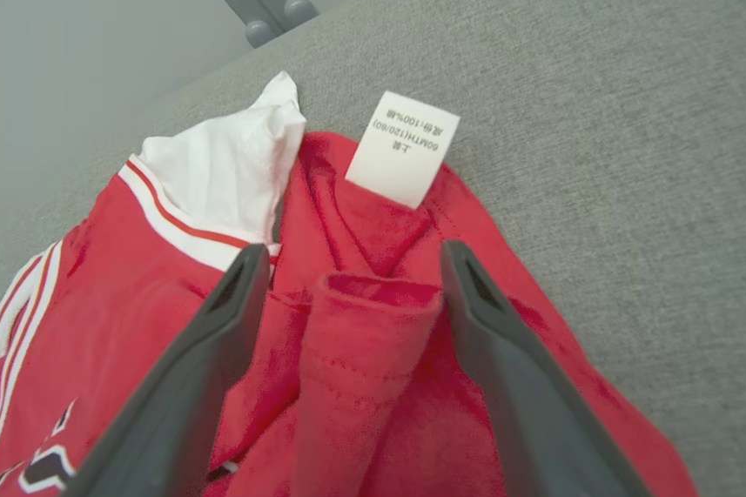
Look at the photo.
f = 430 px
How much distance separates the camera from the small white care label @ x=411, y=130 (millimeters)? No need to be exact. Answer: 135 mm.
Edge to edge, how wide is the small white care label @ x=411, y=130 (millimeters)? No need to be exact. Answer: 26 mm.
